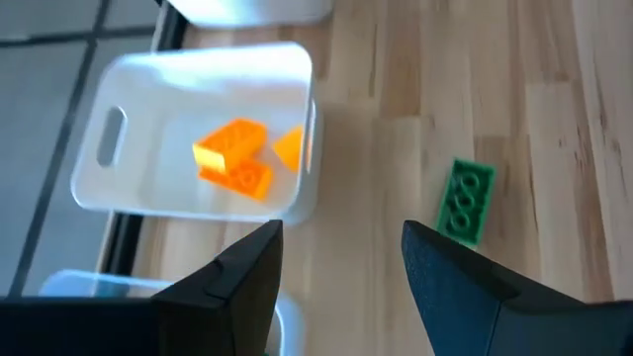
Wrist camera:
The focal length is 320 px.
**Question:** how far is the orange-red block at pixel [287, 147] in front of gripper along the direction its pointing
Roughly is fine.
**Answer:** 174mm

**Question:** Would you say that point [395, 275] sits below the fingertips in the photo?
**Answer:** yes

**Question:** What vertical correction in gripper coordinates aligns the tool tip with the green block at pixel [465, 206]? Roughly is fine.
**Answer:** down: 48mm

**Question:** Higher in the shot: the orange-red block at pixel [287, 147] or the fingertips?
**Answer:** the orange-red block at pixel [287, 147]

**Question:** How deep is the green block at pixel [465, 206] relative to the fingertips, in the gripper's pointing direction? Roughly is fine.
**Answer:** 131mm

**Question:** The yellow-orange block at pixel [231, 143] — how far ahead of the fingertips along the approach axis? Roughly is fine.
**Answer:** 176mm

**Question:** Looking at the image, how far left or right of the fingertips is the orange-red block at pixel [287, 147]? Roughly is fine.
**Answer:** left: 38mm

